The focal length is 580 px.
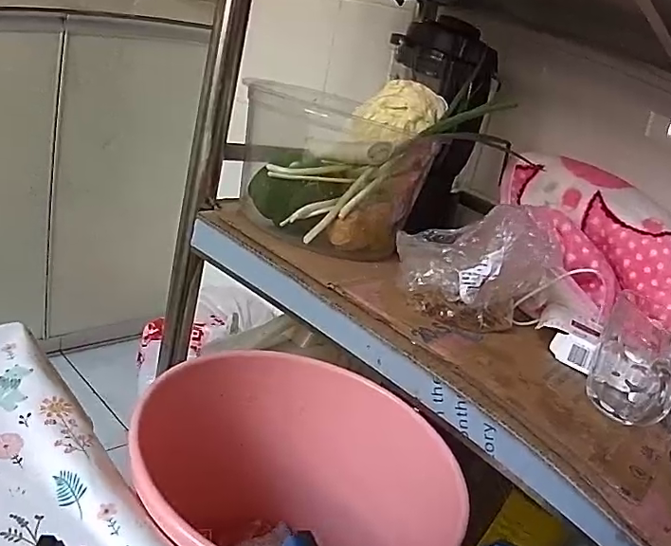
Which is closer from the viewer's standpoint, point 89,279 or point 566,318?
point 566,318

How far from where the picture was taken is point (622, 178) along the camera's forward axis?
0.704m

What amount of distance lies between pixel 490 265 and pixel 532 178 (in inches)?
11.89

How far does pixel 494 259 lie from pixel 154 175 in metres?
0.828

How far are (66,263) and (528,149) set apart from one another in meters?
0.848

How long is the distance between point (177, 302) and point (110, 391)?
1.675 ft

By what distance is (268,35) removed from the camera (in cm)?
109.5

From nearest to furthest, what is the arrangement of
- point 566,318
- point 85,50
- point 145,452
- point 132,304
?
point 145,452, point 566,318, point 85,50, point 132,304

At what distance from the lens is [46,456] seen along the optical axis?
0.926 ft

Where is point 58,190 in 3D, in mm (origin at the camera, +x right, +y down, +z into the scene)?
(-491, -168, 981)

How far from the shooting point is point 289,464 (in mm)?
463

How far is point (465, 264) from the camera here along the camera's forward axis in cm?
49.2

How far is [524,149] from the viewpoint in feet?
2.599

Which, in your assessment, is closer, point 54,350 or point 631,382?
point 631,382

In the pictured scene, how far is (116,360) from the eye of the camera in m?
1.188

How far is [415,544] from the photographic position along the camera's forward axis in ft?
1.227

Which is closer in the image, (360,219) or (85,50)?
(360,219)

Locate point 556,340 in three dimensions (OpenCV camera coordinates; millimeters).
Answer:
(217, 54, 539)

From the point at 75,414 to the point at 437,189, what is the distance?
0.523m

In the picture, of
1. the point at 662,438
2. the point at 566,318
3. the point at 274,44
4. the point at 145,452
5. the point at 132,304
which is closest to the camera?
the point at 145,452

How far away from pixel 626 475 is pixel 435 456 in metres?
0.156

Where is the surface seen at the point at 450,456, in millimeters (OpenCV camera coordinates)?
(83, 121, 387)

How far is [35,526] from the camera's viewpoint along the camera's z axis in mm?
242
